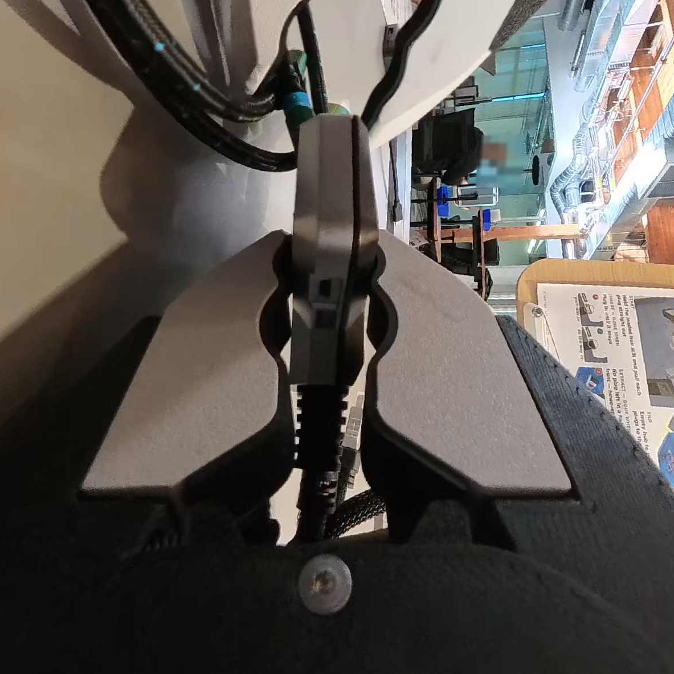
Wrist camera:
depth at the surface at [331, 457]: 12.1 centimeters.
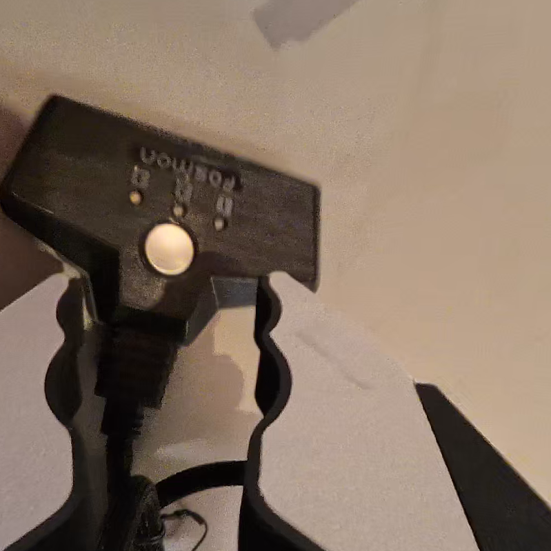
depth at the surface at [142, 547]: 14.4 centimeters.
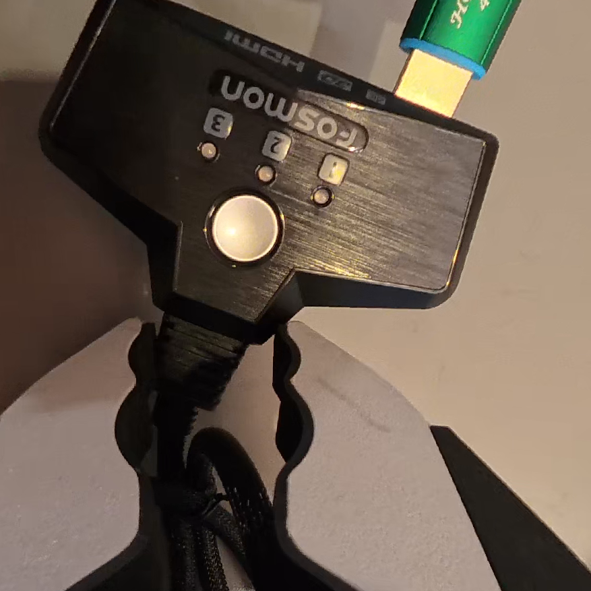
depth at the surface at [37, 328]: 14.9 centimeters.
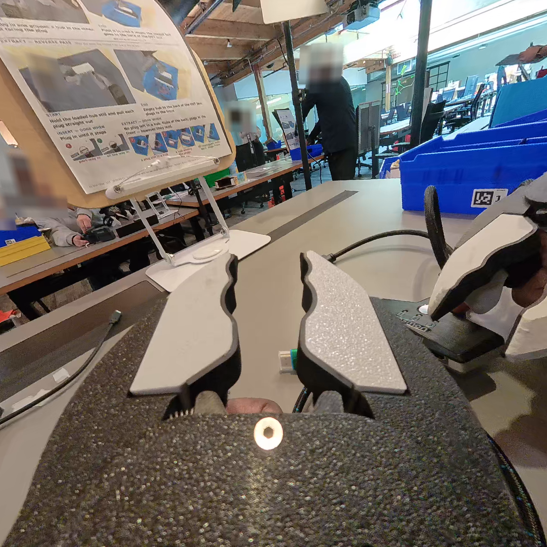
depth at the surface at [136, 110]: 39.0 centimeters.
